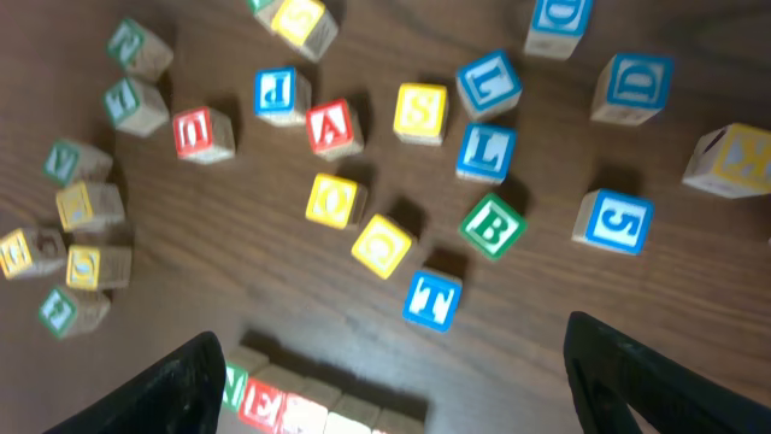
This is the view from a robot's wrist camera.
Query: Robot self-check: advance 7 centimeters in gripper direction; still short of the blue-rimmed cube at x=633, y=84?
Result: yes
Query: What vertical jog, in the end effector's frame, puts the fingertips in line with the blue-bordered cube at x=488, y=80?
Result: up 4.7 centimeters
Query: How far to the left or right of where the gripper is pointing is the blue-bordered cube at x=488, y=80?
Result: right 6.4 centimeters
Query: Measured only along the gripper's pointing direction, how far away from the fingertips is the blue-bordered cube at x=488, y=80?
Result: roughly 17.9 centimeters
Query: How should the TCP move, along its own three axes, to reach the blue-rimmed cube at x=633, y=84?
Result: right 14.2 centimeters / up 4.7 centimeters / forward 16.0 centimeters
